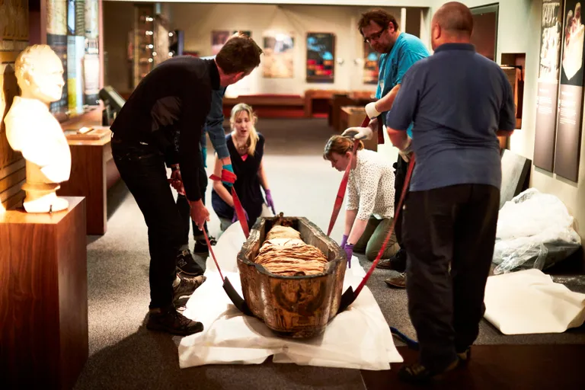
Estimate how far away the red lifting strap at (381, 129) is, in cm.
429.3
